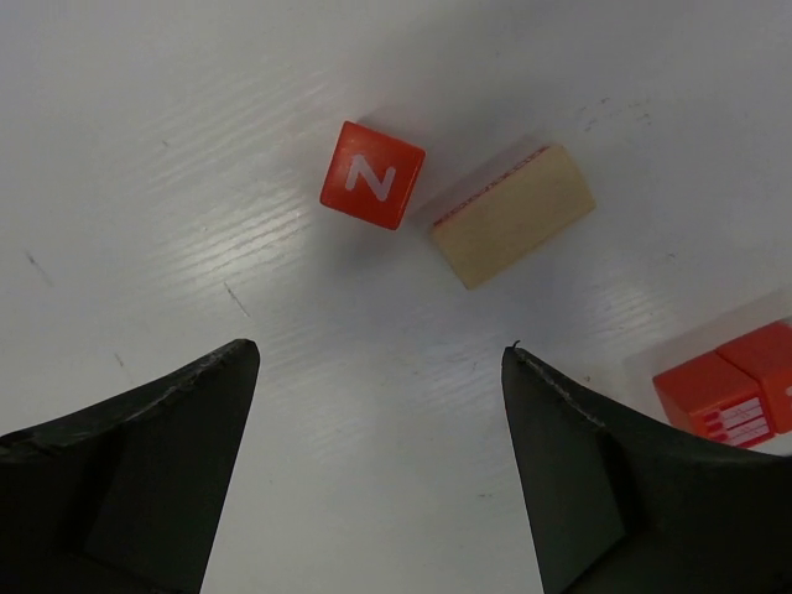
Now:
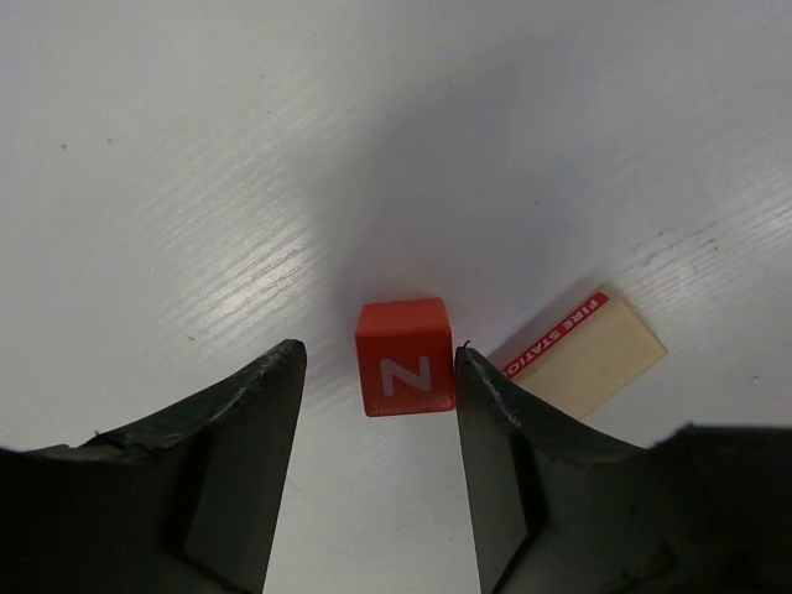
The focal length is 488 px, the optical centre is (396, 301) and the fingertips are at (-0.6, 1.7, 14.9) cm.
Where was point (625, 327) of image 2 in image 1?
[562, 173]
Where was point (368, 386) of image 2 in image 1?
[333, 177]
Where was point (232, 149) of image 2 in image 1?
out of view
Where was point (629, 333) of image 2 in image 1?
[564, 180]
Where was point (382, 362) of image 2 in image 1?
[355, 157]
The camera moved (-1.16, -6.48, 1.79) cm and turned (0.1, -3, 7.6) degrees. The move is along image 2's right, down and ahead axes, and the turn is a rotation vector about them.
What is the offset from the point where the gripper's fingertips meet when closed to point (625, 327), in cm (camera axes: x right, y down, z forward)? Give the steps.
Same point in image 1: (562, 173)
Lens distortion: small
Without the rotation = (562, 173) rotated by (-0.1, 3, -7.6) degrees = (572, 149)
Disparity in y = 149 - 327 = -178 px
Pixels from centre = 149 - 301 = -152 px
Depth = (focal length × move down - pixels from centre × move ahead) / disparity = (488 × (-6.48) - (-152) × 1.79) / (-178) = (-3162.24 - (-272.08)) / (-178) = -2890.16 / (-178) = 16.2 cm
Right of the camera = (x - centre x) × depth / focal length = (625 - 396) × 16.2 / 488 = 7.6 cm
Down from the camera = (y - centre y) × depth / focal length = (327 - 301) × 16.2 / 488 = 0.9 cm
Offset = (right, down, depth) - fingertips = (7.6, 0.9, 16.2) - (-0.6, 1.7, 14.9) = (8.2, -0.8, 1.3) cm
Between the fingers? no
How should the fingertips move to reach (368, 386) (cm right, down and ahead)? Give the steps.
Same point in image 1: (333, 177)
Lens distortion: small
Without the rotation = (333, 177) rotated by (-0.1, 3, -7.6) degrees = (343, 186)
Disparity in y = 186 - 386 = -200 px
Pixels from centre = 186 - 301 = -115 px
Depth = (focal length × move down - pixels from centre × move ahead) / disparity = (488 × (-6.48) - (-115) × 1.79) / (-200) = (-3162.24 - (-205.85)) / (-200) = -2956.39 / (-200) = 14.8 cm
Right of the camera = (x - centre x) × depth / focal length = (368 - 396) × 14.8 / 488 = -0.8 cm
Down from the camera = (y - centre y) × depth / focal length = (386 - 301) × 14.8 / 488 = 2.6 cm
Offset = (right, down, depth) - fingertips = (-0.8, 2.6, 14.8) - (-0.6, 1.7, 14.9) = (-0.2, 0.9, -0.1) cm
Between the fingers? yes
